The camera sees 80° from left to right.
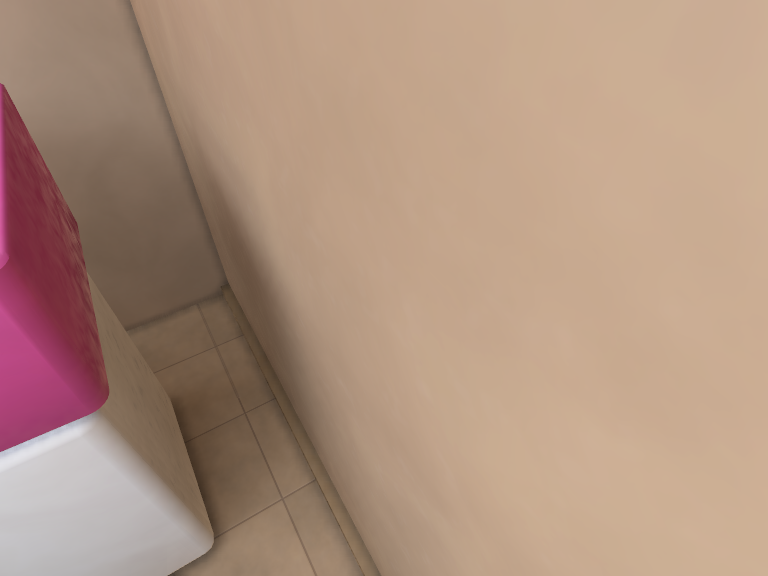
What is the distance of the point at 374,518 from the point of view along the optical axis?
40.25 inches

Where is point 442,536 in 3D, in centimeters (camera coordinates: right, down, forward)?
(7.6, 32.1, 59.0)

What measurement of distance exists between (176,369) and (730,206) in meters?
1.98

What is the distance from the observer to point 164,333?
6.478ft

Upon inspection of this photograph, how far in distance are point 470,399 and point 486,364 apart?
2.21 inches

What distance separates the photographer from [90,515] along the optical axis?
0.96 meters

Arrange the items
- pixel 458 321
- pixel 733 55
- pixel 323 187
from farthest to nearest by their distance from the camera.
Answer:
pixel 323 187 > pixel 458 321 > pixel 733 55

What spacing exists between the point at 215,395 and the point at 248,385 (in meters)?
0.13

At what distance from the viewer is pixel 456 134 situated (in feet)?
0.83

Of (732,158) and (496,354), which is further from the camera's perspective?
(496,354)

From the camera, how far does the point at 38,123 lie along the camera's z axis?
1349 millimetres

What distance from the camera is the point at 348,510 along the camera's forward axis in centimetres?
140.8

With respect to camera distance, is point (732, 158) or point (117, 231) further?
point (117, 231)

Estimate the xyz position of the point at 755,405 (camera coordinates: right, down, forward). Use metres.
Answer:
(0.133, 0.042, 0.164)

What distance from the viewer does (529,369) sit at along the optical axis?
0.28 metres

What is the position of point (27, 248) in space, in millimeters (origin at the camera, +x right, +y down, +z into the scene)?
(-510, -56, 653)

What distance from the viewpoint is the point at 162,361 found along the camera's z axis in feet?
6.15

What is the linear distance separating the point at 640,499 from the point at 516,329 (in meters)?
0.11

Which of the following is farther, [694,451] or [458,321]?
[458,321]

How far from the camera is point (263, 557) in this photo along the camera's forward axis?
1390 millimetres

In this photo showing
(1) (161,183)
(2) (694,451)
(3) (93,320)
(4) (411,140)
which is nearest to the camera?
(2) (694,451)

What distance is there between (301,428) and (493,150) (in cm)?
154.5

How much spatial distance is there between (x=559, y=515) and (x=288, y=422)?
4.735 feet
